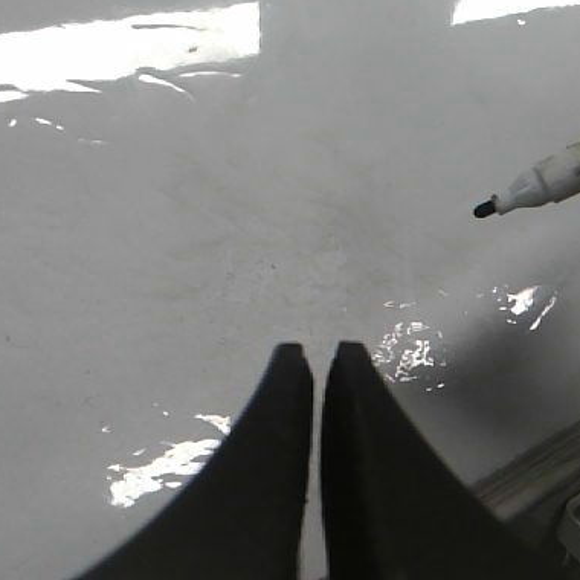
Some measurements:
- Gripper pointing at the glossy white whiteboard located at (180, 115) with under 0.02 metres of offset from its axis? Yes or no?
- No.
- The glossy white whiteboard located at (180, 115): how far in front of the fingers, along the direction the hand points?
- Approximately 18.9 centimetres.
